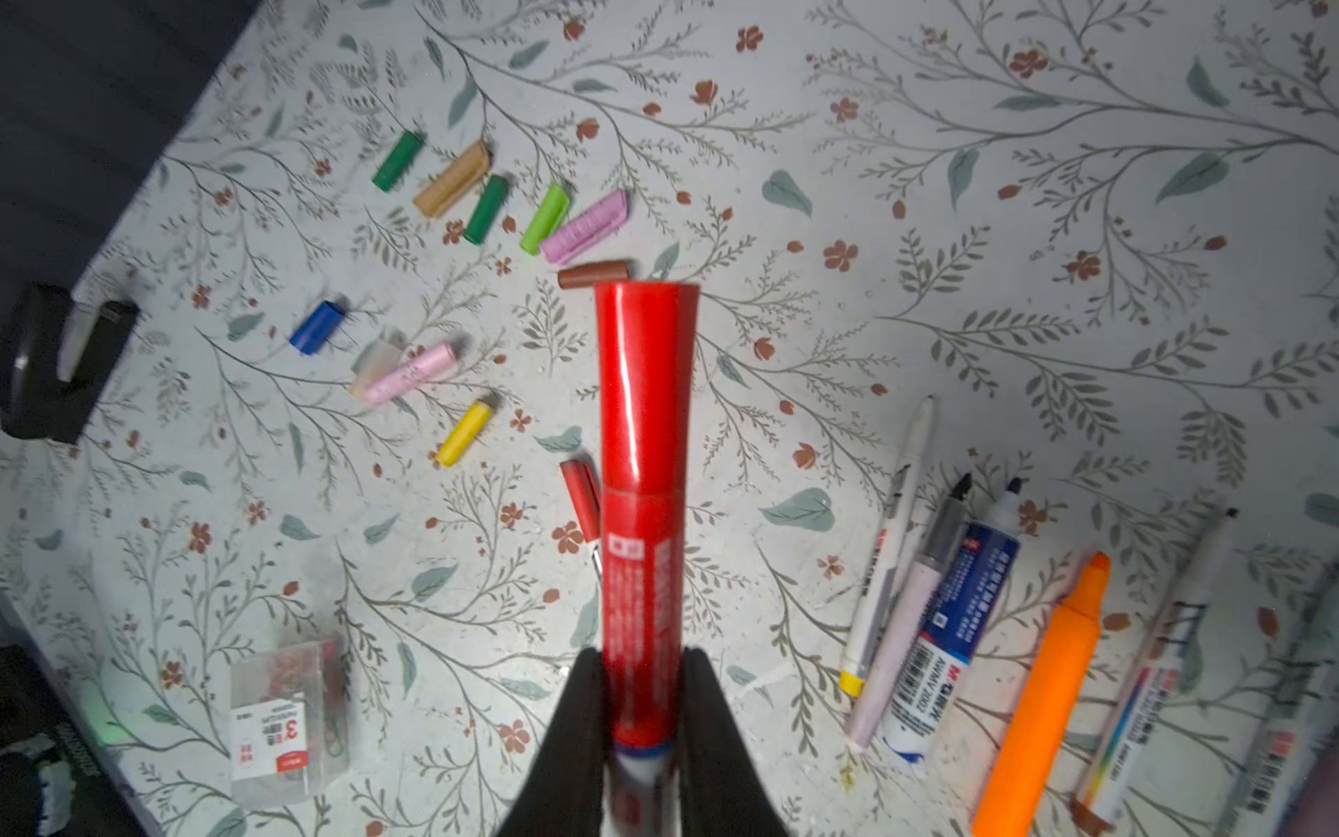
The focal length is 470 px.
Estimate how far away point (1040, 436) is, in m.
0.212
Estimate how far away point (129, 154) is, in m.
0.409
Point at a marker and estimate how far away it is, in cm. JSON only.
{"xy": [876, 591], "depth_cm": 20.8}
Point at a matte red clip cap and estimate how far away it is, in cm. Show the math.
Position in the image: (644, 312)
Endpoints: (646, 282), (646, 492)
Span in the image = 492 − 282 = 210 px
Real span ≈ 3.0 cm
Distance from the camera = focal length × real span / span in the image = 470 × 3.0 / 210 = 6.7 cm
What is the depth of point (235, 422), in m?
0.317
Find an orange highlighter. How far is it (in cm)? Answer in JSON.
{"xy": [1015, 789], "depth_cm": 18.1}
